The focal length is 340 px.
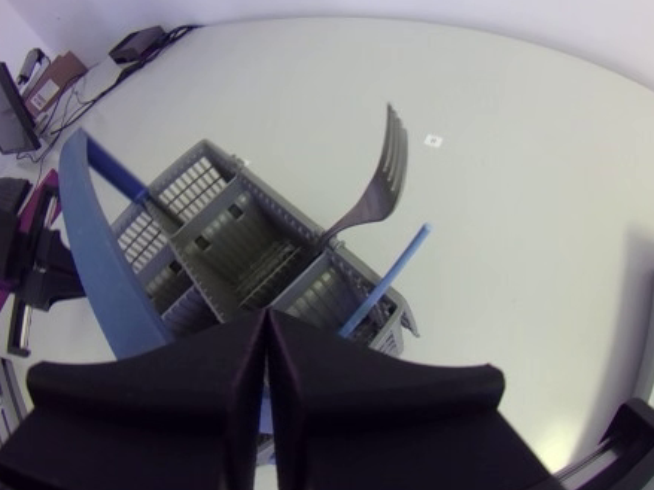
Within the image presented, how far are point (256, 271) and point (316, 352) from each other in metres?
0.249

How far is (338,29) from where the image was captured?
519 millimetres

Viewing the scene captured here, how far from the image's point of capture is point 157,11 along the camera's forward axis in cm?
77.1

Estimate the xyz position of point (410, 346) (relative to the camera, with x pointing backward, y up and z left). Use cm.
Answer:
(-26.0, -8.1, -6.9)

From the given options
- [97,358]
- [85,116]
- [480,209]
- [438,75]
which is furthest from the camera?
[85,116]

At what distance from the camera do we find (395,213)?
0.320 meters

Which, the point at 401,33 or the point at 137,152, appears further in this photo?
the point at 137,152

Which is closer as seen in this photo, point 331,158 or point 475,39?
point 331,158

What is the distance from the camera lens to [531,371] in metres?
0.219

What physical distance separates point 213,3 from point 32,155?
31.83 inches

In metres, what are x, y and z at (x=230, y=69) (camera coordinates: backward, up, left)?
(-0.559, 0.333, 0.173)

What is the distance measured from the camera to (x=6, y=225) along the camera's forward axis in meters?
0.161

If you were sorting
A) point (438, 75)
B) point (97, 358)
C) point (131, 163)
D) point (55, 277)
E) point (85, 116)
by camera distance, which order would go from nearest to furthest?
point (55, 277), point (97, 358), point (438, 75), point (131, 163), point (85, 116)

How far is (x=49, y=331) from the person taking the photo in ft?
1.251

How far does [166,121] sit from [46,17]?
172.5 centimetres

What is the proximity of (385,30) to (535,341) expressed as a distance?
0.498 metres

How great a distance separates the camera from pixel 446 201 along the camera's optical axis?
1.016ft

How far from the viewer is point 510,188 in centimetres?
29.5

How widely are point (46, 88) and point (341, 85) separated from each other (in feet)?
6.718

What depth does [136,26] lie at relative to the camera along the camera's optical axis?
2.922ft

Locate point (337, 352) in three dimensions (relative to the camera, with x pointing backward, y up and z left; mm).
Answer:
(-65, -21, -3)

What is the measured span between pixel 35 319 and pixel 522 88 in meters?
0.810

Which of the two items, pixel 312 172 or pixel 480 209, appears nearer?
pixel 480 209
